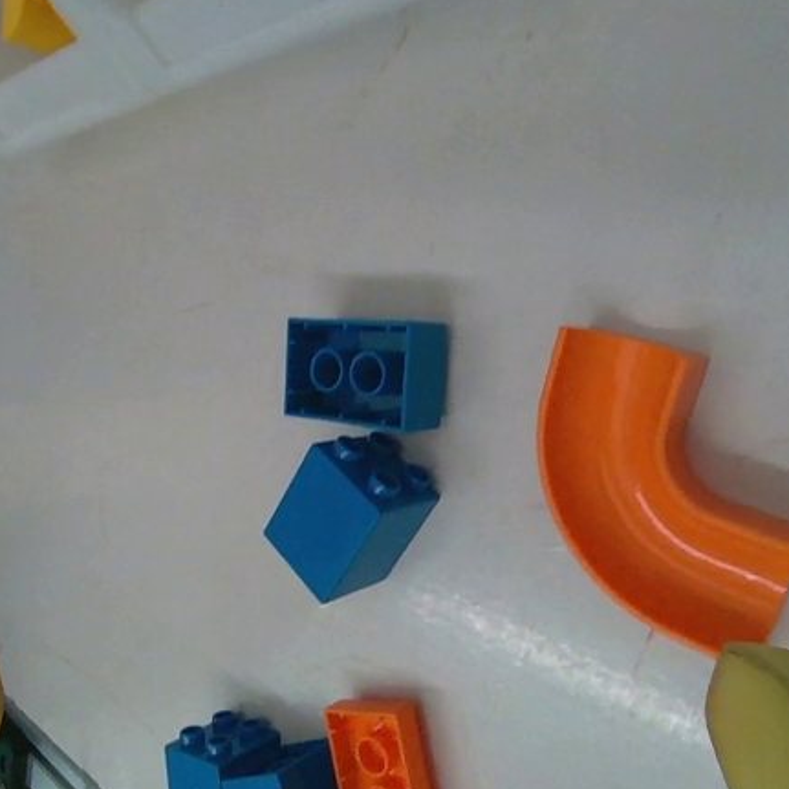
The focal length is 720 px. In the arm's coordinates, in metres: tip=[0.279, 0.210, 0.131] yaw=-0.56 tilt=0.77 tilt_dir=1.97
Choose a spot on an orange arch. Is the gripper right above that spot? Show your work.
Orange arch: pixel (700, 564)
Going straight down, the gripper lands at: (623, 536)
Offset right in the image ~ 0.018 m
Offset up in the image ~ -0.005 m
Image right, in the arm's axes = (cos(yaw), sin(yaw)) = (cos(-0.56), sin(-0.56)) = (0.847, -0.531)
Image up, in the arm's axes = (-sin(yaw), cos(yaw)) = (0.531, 0.847)
Move = offset right * image right + offset up * image up = 0.018 * (0.847, -0.531) + (-0.005) * (0.531, 0.847) = (0.013, -0.014) m
Target = tip + move = (0.279, 0.210) + (0.013, -0.014) = (0.292, 0.196) m
Distance to move = sqrt(0.013**2 + (-0.014)**2) = 0.019 m
Lined up (within 0.02 m)? 0.019 < 0.02, so yes
